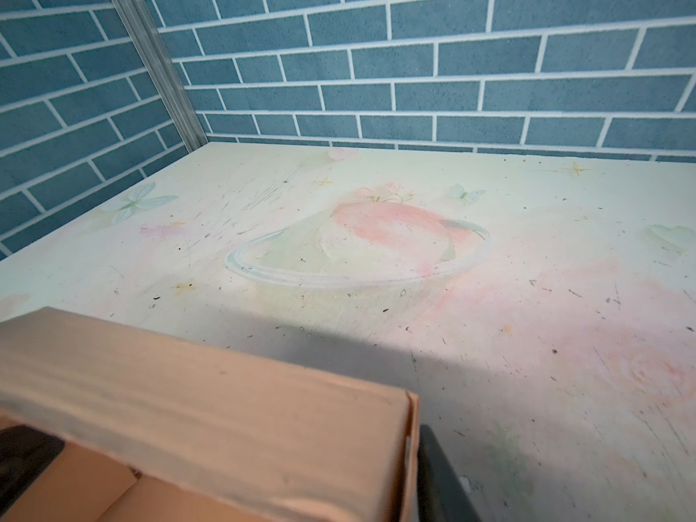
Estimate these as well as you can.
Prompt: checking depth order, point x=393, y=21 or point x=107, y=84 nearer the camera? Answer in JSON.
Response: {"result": "point x=393, y=21"}

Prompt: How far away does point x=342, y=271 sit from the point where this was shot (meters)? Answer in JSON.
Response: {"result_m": 0.288}

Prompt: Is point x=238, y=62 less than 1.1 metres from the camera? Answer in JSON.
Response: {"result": true}

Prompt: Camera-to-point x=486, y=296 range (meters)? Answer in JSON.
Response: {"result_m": 0.234}

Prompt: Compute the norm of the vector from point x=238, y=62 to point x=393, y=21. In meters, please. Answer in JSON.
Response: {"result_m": 0.285}

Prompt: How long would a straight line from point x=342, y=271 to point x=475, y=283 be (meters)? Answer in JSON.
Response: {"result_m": 0.123}

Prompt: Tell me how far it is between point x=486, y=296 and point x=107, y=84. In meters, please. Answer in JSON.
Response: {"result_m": 0.672}

